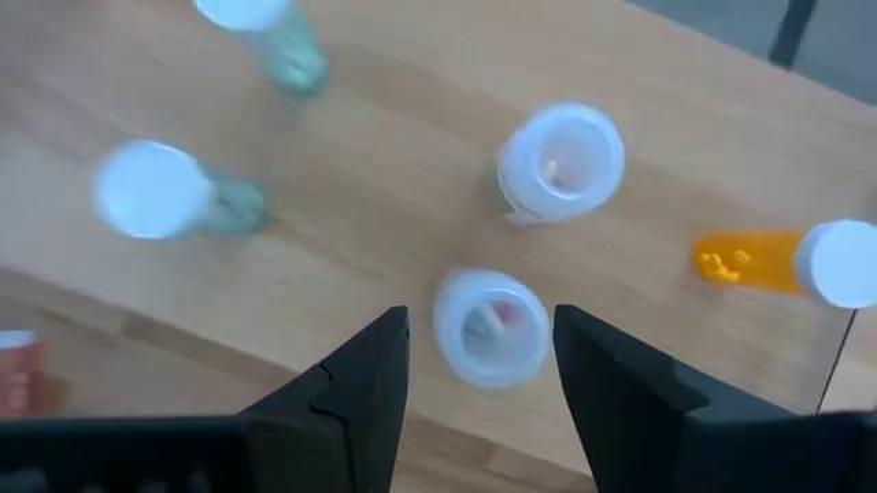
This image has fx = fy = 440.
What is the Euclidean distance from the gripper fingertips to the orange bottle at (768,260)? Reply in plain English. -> The straight-line distance between the gripper tips and the orange bottle at (768,260) is 10.9 cm.
